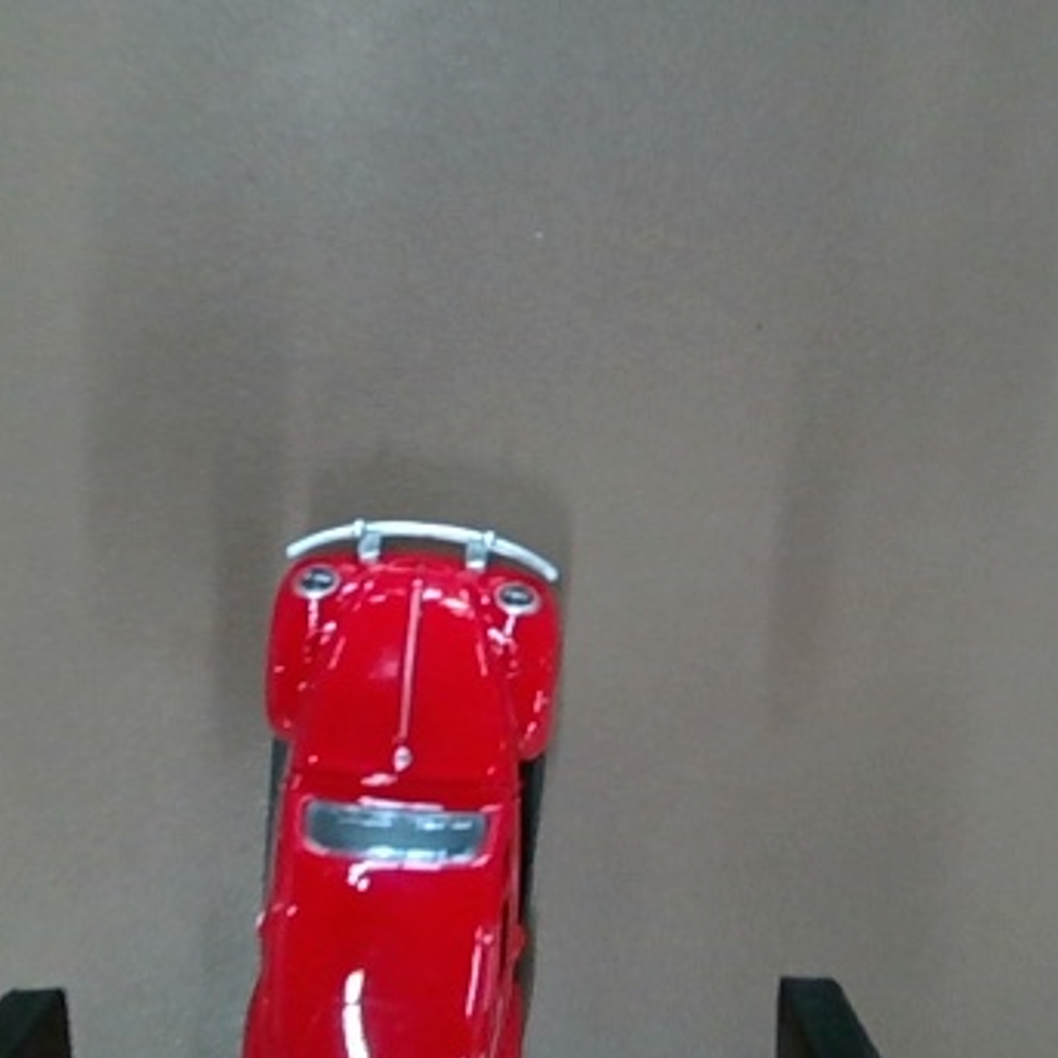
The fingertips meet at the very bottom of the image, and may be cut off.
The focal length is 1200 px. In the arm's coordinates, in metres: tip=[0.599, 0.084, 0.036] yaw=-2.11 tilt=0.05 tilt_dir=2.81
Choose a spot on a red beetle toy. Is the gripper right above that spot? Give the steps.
Red beetle toy: pixel (396, 868)
Where the gripper would land: (435, 970)
Offset right in the image ~ -0.006 m
Offset up in the image ~ 0.015 m
Image right, in the arm's axes = (cos(yaw), sin(yaw)) = (cos(-2.11), sin(-2.11)) = (-0.513, -0.858)
Image up, in the arm's axes = (-sin(yaw), cos(yaw)) = (0.858, -0.513)
Move = offset right * image right + offset up * image up = -0.006 * (-0.513, -0.858) + 0.015 * (0.858, -0.513) = (0.016, -0.003) m
Goal = tip + move = (0.599, 0.084) + (0.016, -0.003) = (0.615, 0.081) m
Distance to move = sqrt(0.016**2 + (-0.003)**2) = 0.016 m
Lined up (within 0.02 m)? 0.016 < 0.02, so yes
